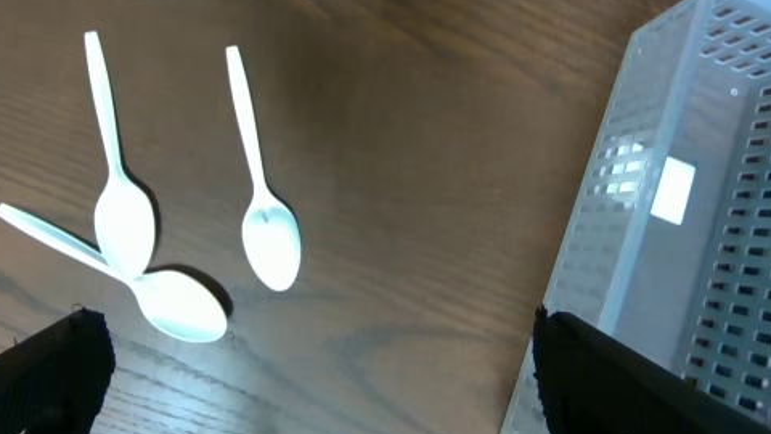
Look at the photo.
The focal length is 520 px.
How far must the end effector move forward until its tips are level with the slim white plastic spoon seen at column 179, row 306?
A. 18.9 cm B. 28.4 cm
A
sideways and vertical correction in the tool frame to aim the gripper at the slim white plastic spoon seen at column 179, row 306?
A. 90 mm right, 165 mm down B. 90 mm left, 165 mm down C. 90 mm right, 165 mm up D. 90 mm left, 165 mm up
B
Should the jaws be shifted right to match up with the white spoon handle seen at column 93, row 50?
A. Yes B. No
B
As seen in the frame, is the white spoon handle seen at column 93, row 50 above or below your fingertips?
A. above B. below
A
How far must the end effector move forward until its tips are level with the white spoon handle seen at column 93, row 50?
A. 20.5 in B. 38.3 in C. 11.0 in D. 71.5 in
C
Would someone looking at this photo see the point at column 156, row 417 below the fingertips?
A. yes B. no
A
